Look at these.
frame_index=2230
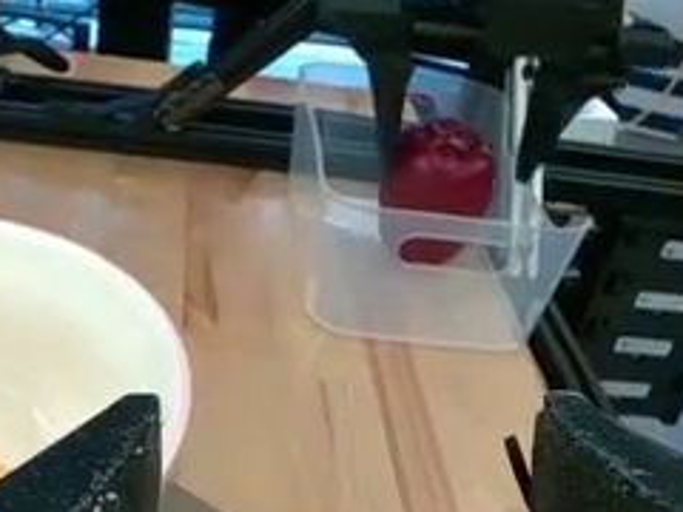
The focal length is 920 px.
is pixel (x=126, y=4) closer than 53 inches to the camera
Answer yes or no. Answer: yes
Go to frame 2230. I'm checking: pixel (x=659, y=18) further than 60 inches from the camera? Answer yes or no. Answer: yes
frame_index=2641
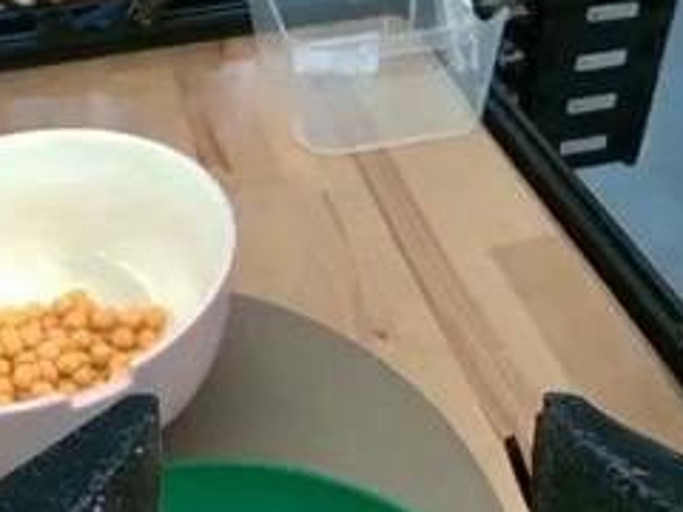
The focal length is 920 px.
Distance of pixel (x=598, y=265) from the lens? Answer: 20.3 inches
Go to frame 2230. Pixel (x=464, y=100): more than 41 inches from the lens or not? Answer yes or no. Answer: no
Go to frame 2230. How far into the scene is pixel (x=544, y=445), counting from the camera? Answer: 3.9 inches
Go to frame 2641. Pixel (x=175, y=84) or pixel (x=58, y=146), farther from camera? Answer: pixel (x=175, y=84)
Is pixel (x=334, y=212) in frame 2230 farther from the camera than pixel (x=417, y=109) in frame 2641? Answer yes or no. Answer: no
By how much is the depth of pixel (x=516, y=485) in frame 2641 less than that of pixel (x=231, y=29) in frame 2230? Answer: 19.4 inches
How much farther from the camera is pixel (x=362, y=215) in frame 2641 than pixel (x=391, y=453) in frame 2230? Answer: 5.1 inches
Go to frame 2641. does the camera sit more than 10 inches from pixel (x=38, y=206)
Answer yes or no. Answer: yes
